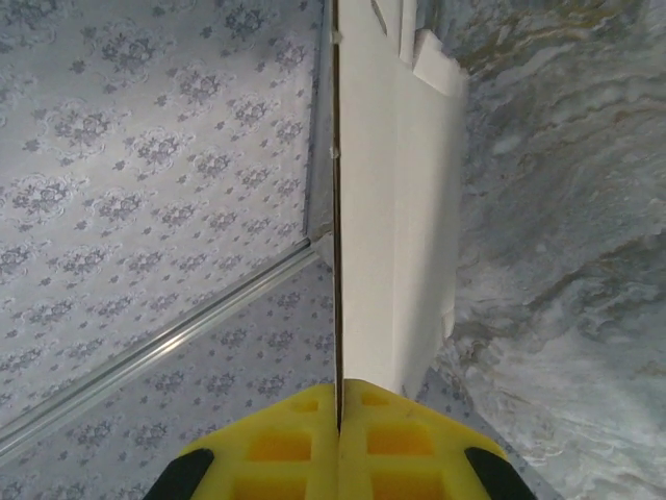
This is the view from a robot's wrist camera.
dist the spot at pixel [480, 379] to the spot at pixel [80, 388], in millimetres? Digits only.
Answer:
636
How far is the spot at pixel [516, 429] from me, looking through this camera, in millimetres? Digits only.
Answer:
610
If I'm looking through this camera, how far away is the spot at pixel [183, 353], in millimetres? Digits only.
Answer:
731
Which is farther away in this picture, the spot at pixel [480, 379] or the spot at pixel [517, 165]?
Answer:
spot at pixel [480, 379]
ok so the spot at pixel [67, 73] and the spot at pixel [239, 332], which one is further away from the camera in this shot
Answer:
spot at pixel [239, 332]
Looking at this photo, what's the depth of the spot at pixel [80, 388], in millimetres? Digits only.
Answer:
653
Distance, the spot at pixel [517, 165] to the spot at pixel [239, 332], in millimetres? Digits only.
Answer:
567
